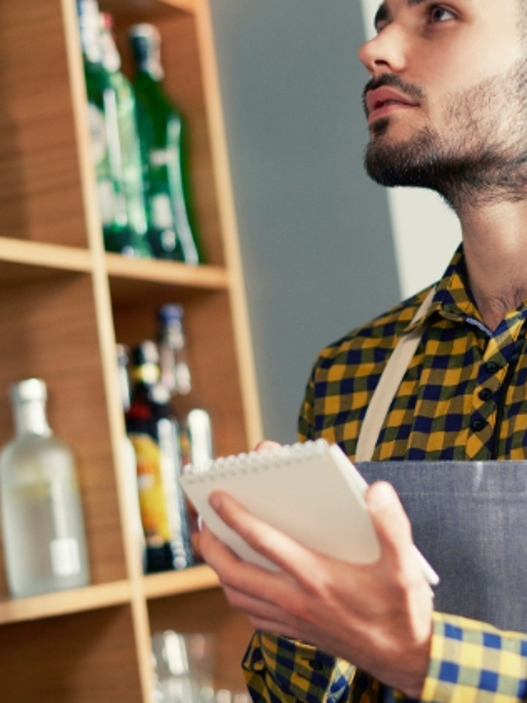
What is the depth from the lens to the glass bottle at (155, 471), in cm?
201.2
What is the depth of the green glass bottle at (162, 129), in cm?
212.7
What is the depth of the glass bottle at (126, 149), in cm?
206.4
